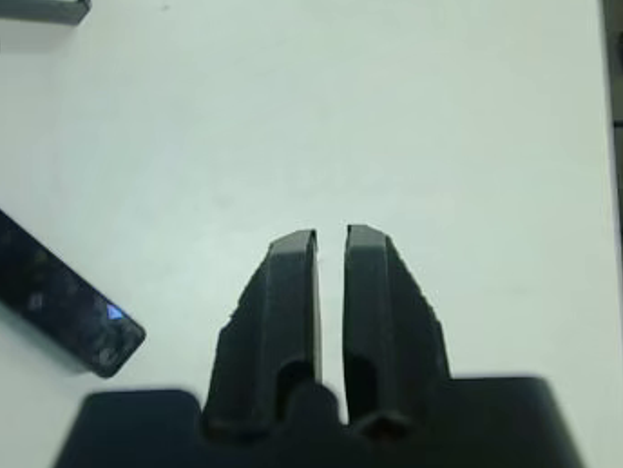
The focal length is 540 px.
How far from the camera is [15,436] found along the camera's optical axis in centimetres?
22.1

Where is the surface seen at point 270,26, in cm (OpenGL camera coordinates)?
(-2.3, 11.8, -31.3)

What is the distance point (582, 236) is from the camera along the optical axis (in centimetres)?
51.7

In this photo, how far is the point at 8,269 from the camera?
0.209 m

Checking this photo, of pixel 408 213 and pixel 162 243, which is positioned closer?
pixel 162 243

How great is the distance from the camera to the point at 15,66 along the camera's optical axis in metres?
0.233

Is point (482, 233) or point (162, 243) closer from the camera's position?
point (162, 243)

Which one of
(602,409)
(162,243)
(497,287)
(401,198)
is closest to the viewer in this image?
(162,243)

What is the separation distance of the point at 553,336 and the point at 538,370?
0.038m

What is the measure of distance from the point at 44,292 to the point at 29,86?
89mm

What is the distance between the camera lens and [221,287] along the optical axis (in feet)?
0.926

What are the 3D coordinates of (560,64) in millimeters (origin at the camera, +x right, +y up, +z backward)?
(235, 159, -508)

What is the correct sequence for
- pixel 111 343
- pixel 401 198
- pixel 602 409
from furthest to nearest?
pixel 602 409, pixel 401 198, pixel 111 343

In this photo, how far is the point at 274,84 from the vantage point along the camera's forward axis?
0.312m

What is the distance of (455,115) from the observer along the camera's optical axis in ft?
1.347

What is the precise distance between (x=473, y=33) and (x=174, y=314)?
1.060 ft

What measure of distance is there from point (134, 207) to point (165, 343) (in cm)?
6.7

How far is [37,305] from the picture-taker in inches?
8.41

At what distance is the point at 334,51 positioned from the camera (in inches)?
13.44

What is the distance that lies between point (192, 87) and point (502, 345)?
0.310 m

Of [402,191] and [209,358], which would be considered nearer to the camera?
[209,358]

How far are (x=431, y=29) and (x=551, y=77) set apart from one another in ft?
0.541

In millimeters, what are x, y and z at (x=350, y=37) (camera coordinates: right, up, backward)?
(25, 125, -350)
